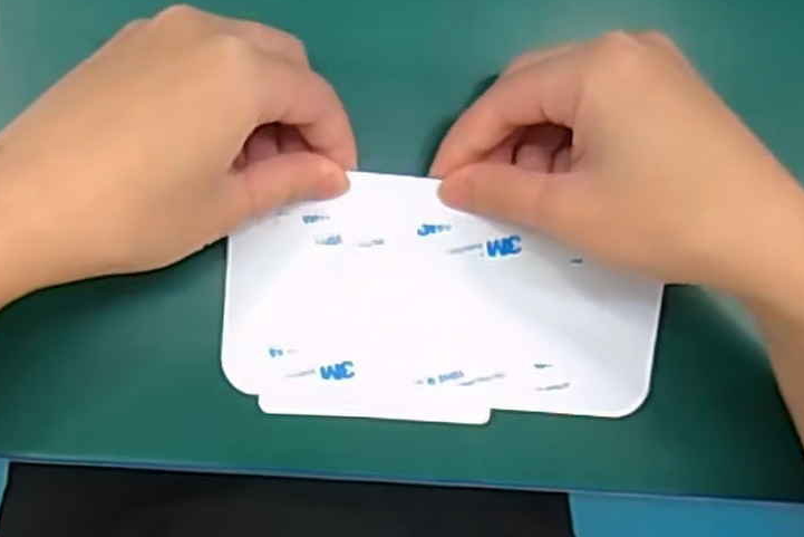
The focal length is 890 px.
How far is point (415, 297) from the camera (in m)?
0.331
